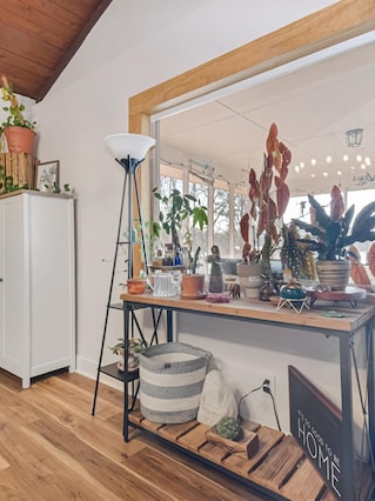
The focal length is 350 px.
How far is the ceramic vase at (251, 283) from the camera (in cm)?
177.7
